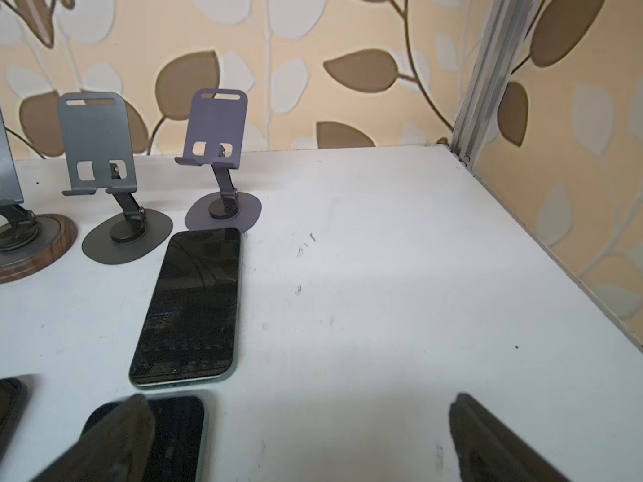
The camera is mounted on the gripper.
1. What's the left/right, up/down, in/out move that gets the jaws onto the phone stand at x=93, y=114? In mm, please. Roughly is fine.
179 left / 60 up / 224 forward
